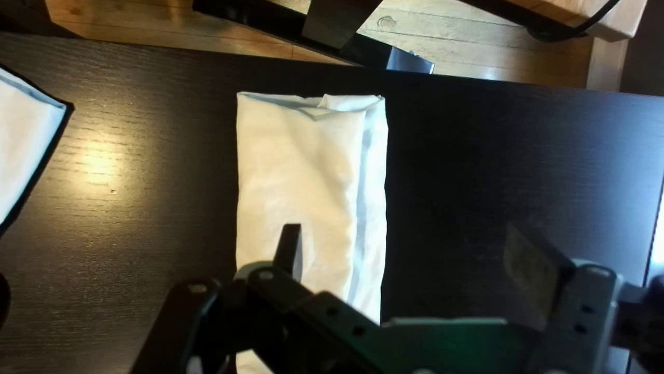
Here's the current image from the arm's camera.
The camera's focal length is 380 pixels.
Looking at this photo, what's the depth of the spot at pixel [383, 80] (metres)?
0.374
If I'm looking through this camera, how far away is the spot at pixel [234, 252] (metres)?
0.378
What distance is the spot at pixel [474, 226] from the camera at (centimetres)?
41.2
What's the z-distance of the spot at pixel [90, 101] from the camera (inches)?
13.4
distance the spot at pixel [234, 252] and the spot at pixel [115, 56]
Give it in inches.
8.2
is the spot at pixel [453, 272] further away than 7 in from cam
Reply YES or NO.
YES
